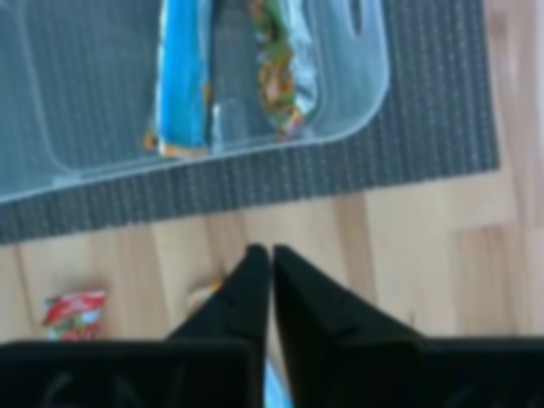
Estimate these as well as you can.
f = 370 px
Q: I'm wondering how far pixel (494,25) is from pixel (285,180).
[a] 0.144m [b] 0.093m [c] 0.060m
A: a
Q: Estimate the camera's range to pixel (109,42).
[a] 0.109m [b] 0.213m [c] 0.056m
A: b
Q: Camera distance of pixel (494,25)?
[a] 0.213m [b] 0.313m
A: a
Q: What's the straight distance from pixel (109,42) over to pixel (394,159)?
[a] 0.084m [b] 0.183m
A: b
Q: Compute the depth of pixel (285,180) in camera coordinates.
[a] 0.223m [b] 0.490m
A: a
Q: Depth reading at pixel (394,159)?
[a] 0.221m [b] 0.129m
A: a
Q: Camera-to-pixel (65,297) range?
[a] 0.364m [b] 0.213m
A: b
